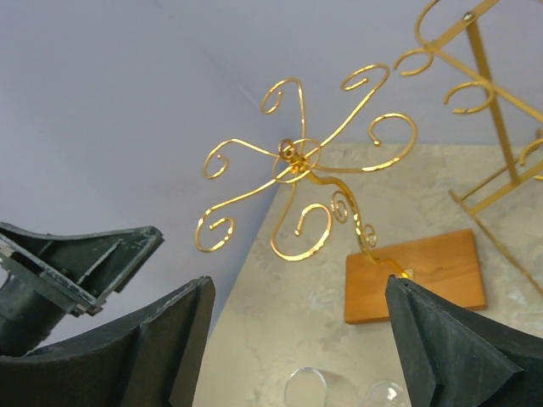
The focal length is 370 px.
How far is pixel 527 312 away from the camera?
1.463 feet

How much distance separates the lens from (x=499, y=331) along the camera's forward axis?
0.080 metres

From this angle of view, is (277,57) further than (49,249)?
Yes

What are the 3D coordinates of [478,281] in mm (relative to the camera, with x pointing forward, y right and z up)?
(482, 287, -108)

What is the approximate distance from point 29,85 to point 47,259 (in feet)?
1.221

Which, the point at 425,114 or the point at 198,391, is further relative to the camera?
the point at 198,391

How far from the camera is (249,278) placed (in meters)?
0.803

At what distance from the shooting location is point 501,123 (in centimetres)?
39.3

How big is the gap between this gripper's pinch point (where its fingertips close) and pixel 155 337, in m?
0.066

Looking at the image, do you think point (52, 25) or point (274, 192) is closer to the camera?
point (52, 25)

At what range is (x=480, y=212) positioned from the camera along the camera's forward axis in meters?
0.544

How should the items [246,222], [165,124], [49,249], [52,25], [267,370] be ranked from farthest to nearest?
1. [246,222]
2. [165,124]
3. [267,370]
4. [52,25]
5. [49,249]

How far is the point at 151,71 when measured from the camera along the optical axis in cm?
68.3

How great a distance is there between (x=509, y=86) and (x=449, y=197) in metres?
0.192

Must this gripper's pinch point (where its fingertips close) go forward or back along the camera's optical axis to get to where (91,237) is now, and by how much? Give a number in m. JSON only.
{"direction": "forward", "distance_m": 0.191}

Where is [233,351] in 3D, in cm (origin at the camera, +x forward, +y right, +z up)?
(73.9, -7.4, -29.5)

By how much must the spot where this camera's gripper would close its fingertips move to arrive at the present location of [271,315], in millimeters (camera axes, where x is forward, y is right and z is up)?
(574, -11, -180)

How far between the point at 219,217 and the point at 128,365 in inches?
29.04

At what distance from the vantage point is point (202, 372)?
0.767m

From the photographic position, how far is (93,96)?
24.76 inches

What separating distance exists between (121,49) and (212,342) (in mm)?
586

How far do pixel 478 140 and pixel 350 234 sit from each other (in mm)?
275

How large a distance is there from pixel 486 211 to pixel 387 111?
24.2cm

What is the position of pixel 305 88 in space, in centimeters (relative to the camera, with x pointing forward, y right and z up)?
(70.3, 6.7, 22.0)

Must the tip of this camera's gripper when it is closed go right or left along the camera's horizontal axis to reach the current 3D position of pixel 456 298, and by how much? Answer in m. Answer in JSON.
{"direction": "right", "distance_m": 0.248}

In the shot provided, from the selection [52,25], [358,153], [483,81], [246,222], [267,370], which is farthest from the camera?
[246,222]

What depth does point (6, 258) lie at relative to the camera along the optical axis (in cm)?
31.8
